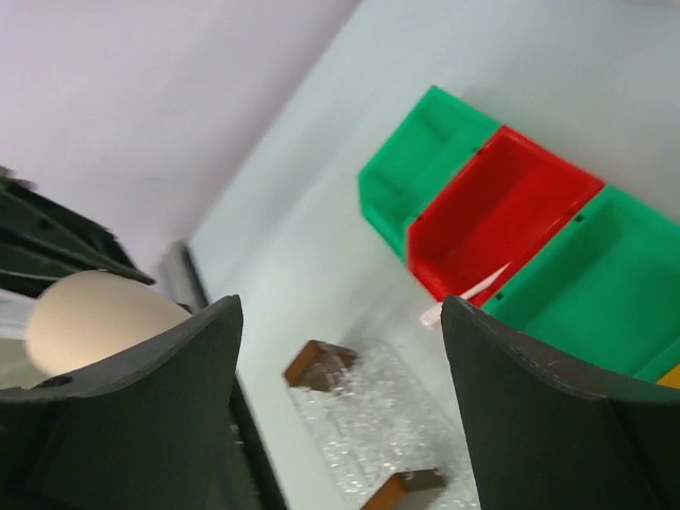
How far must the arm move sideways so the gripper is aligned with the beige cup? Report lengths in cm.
left: 14.9
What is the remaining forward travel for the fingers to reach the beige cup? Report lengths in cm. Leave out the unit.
5.0
